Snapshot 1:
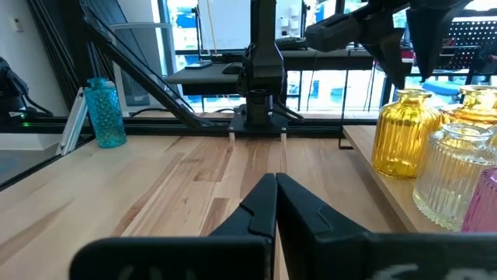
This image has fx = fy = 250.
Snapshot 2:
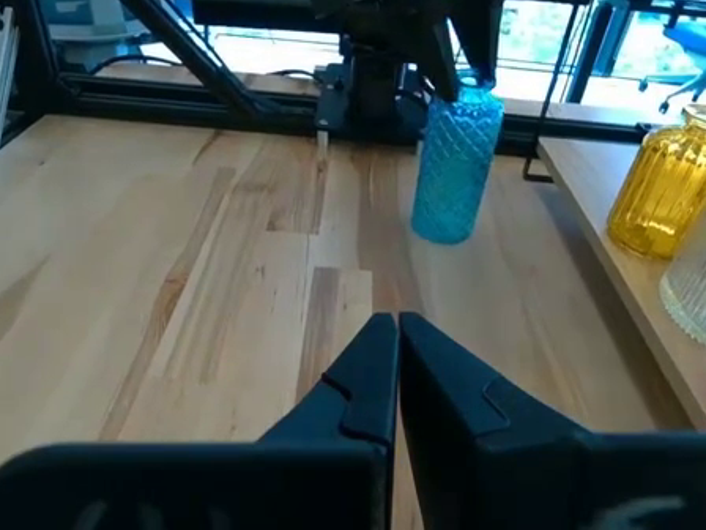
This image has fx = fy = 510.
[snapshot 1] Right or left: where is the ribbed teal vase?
left
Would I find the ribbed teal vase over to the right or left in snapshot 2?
right
